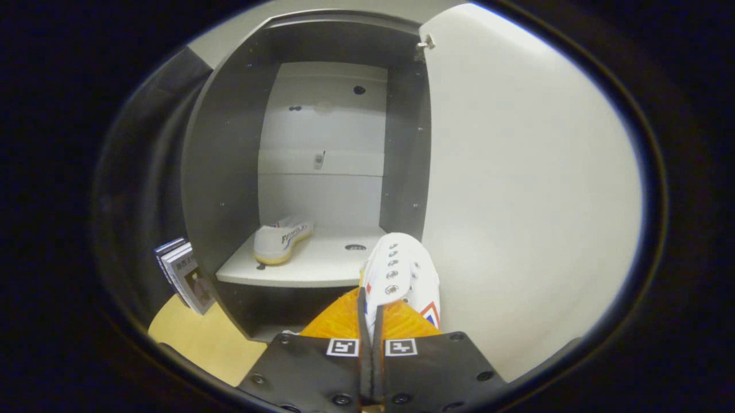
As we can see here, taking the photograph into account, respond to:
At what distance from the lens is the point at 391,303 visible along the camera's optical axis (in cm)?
11.6

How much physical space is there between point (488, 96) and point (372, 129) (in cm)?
38.8

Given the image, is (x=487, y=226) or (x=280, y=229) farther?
(x=280, y=229)

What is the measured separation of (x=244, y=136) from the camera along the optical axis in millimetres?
309

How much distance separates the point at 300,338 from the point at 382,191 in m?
0.479

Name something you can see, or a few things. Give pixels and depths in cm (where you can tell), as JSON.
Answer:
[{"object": "shelf", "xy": [321, 267], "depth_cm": 28.1}, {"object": "metal hinge", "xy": [425, 43]}, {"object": "open door", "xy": [528, 189], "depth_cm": 12.5}, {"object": "cabinet walls", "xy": [224, 166], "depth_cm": 24.5}, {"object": "shoe", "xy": [402, 275]}]

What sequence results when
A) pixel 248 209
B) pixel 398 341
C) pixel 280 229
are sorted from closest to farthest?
1. pixel 398 341
2. pixel 280 229
3. pixel 248 209

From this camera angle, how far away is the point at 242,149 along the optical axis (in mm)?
308

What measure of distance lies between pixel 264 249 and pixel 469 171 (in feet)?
1.026

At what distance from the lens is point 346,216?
0.526 m

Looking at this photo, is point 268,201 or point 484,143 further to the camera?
point 268,201

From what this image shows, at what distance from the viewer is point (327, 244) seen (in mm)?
379

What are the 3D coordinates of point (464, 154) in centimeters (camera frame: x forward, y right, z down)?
(20.1, 11.4, -8.4)

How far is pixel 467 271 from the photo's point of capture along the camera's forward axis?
0.651 ft

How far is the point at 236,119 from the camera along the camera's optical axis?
245mm

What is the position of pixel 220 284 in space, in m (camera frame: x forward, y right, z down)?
(0.206, -0.242, 0.130)

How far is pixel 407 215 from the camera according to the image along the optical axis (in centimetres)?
36.8

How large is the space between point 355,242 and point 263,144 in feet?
1.268
